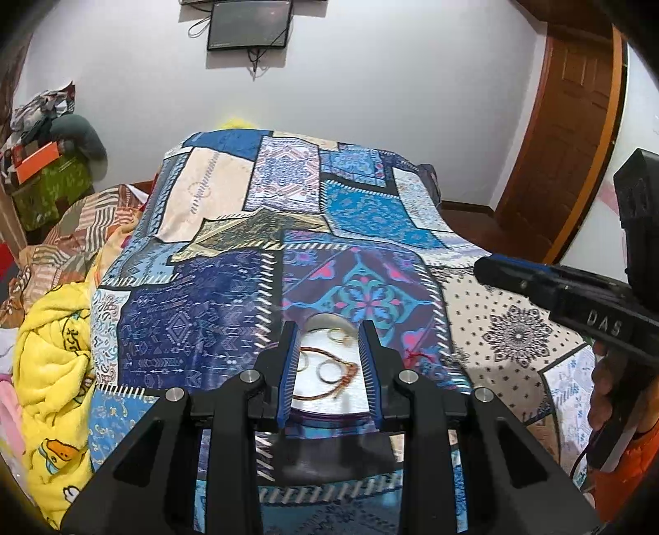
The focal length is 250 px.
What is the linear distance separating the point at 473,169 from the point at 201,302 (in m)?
2.07

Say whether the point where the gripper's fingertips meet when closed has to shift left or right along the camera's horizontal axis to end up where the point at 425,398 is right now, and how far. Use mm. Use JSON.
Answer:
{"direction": "right", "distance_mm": 29}

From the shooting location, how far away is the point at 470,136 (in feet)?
4.79

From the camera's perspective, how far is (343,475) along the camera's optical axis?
14.1cm

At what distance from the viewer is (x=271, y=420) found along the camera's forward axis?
0.215ft

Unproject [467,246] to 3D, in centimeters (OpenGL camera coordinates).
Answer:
(30.5, 4.1, -50.6)

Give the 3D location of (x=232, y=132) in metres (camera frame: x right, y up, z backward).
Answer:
(-0.282, 0.383, -0.619)

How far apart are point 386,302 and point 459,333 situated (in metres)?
0.11

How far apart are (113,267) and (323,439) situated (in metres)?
0.37

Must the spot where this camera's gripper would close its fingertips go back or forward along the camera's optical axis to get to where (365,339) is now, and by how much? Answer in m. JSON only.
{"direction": "back", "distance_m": 0.028}

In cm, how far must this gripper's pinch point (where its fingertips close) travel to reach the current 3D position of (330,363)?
8.1

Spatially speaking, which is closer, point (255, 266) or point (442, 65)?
point (255, 266)

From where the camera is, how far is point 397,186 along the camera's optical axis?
2.264 ft

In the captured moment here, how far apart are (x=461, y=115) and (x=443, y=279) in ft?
5.38

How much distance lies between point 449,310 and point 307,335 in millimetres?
187

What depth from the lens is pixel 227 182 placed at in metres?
0.52

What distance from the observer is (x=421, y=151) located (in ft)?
4.93

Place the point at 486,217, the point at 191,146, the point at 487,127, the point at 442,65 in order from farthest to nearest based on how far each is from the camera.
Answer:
1. the point at 486,217
2. the point at 487,127
3. the point at 442,65
4. the point at 191,146

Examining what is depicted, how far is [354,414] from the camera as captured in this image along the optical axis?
16.0 cm

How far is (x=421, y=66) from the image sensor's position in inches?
42.59

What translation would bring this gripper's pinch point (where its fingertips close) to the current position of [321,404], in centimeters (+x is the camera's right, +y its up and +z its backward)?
(-0.7, -7.1, -4.0)

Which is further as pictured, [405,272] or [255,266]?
[405,272]

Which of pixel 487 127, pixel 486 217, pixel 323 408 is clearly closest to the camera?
pixel 323 408

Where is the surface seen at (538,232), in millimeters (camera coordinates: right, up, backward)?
(1574, 245, -1421)

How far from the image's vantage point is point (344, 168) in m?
0.66

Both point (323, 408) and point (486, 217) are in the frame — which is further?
point (486, 217)

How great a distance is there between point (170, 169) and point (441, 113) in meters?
1.59
